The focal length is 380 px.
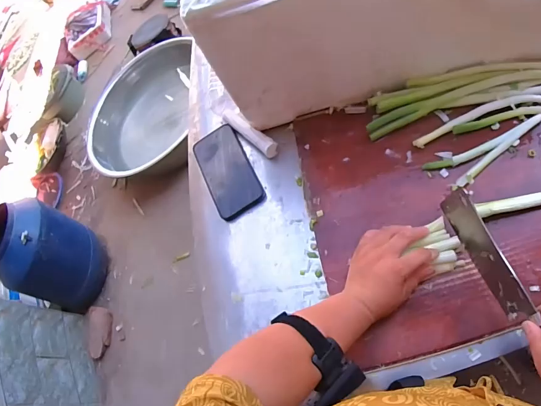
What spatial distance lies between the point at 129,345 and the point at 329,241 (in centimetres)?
126.3

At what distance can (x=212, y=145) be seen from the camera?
0.645 metres

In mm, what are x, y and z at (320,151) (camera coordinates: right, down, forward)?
(74, -78, 574)

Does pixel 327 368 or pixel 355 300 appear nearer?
pixel 327 368

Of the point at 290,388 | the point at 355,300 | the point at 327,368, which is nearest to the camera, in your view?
the point at 290,388

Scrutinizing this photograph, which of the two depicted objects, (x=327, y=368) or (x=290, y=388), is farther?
(x=327, y=368)

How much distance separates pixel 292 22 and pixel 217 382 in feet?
1.292

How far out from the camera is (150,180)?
1.734m

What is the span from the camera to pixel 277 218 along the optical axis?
1.843 feet

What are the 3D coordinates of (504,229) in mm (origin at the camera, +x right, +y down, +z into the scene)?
(314, 34, 442)

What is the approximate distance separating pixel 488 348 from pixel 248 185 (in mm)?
418

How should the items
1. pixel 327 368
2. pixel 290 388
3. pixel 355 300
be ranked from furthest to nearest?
1. pixel 355 300
2. pixel 327 368
3. pixel 290 388

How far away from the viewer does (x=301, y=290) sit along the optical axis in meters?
0.511

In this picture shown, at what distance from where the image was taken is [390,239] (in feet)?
1.440

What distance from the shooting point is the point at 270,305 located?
1.677 feet

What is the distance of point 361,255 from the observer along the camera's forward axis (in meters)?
0.452

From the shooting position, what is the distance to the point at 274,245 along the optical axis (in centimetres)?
54.3

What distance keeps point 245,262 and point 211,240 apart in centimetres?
6.8

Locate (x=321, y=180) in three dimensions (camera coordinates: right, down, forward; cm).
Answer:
(7.4, -3.3, 55.5)

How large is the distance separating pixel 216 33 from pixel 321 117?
0.236 meters

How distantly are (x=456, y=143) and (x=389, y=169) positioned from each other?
0.109m

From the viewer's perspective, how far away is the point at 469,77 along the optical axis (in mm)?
503
